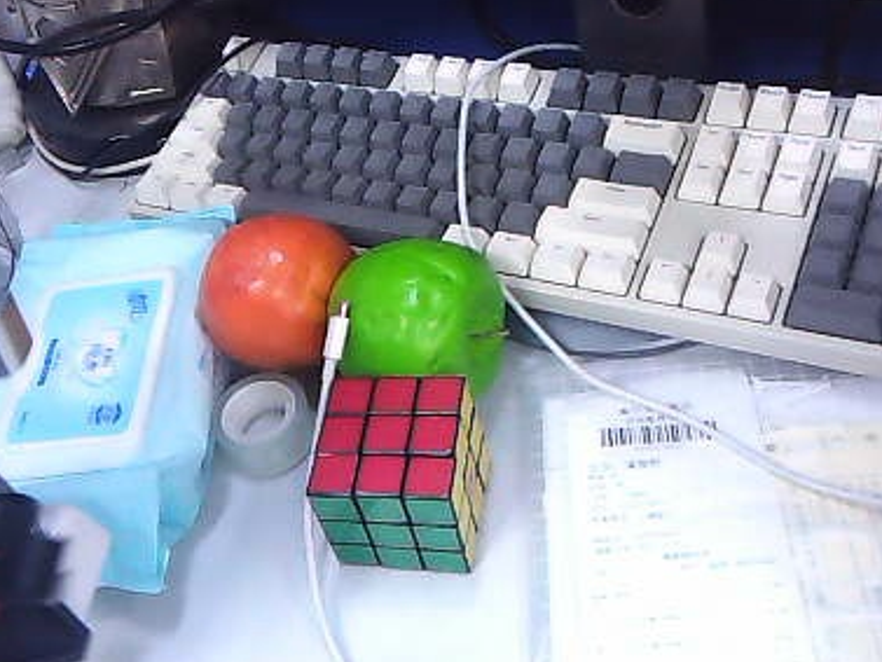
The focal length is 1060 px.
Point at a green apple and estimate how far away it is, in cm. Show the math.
Pixel: (419, 312)
Edge pixels: (332, 293), (504, 330)
Span in pixels = √((504 − 332)² + (330 − 293)²) = 176 px
Real span ≈ 7.8 cm
Depth = focal length × real span / span in pixels = 1060 × 7.8 / 176 = 47.0 cm
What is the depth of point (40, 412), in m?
0.49
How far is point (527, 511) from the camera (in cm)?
45.0
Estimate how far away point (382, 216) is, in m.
0.53
